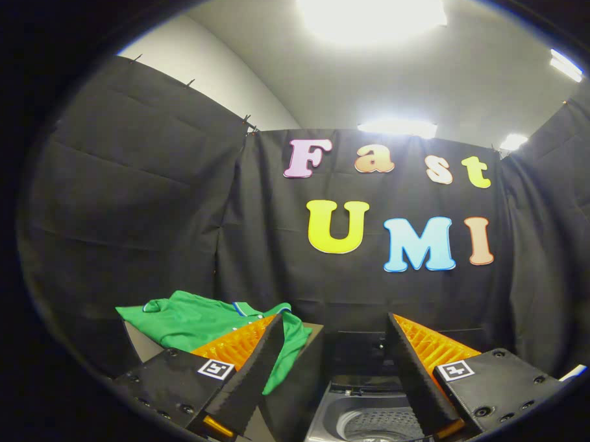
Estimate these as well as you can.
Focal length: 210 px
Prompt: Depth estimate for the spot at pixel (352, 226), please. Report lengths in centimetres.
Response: 106.1cm.

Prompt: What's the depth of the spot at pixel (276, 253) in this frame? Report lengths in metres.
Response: 1.085m.

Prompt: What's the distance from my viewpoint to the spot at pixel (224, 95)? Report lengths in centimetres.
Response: 149.2cm.

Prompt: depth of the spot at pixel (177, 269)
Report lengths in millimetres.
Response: 902mm.

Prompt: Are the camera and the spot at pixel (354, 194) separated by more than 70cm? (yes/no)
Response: Yes.

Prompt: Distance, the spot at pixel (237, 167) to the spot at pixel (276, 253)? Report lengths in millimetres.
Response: 666mm.

